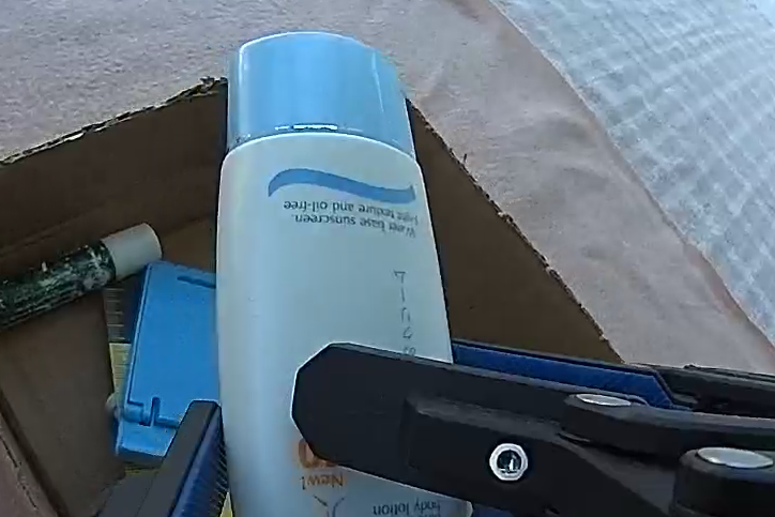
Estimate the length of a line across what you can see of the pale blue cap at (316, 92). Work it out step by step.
True size: about 3.8 cm
Opposite edges: (228, 89), (404, 95)
Apparent size = sqrt((404 - 228)^2 + (95 - 89)^2) = 176 px
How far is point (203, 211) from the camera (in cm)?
24.4
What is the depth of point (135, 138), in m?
0.193
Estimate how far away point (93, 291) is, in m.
0.206
